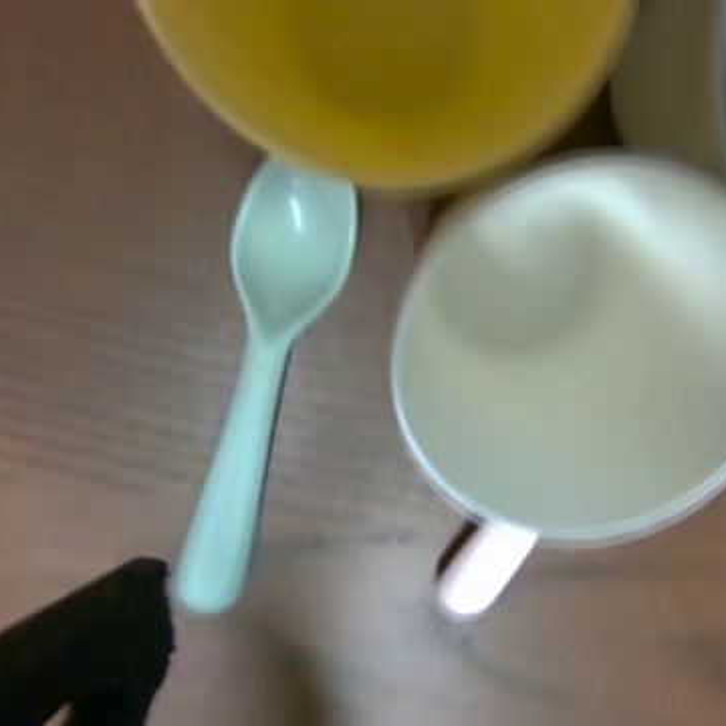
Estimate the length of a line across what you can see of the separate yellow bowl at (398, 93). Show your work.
Actual span ≈ 6.4 cm
Edge pixels: (198, 94), (591, 94)
Span in the image = 591 − 198 = 393 px
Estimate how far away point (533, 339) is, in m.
0.209
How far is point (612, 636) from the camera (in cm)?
25.5
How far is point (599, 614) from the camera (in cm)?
25.1
